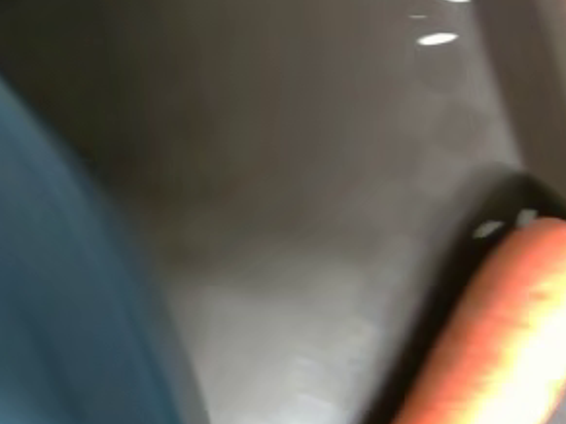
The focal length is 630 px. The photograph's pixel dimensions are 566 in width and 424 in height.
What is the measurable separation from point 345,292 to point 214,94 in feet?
0.202

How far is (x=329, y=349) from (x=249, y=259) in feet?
0.105

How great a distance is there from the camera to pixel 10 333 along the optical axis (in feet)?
0.360

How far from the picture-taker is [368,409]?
0.168m

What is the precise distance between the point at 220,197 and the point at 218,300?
27mm

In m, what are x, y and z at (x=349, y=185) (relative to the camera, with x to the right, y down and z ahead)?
(0.017, -0.006, 0.167)

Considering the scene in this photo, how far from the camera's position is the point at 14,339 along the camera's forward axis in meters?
0.110

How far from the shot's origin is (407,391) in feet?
0.555

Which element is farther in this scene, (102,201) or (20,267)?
(102,201)

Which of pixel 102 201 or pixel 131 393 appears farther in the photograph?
pixel 102 201

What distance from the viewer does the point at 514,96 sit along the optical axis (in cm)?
17.1

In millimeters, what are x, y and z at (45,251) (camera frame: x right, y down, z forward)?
(-41, 7, 107)

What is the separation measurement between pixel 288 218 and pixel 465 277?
49mm

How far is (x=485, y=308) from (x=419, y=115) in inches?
2.04

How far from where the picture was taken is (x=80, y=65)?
0.160 metres

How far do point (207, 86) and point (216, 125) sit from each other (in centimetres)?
1.0

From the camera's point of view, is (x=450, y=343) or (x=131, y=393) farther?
(x=450, y=343)

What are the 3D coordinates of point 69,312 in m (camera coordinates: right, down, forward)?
(-0.038, 0.017, 0.107)

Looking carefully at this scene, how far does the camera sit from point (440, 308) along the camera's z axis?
0.170m

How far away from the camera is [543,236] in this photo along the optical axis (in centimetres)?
15.1

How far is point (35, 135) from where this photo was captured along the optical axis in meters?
0.158
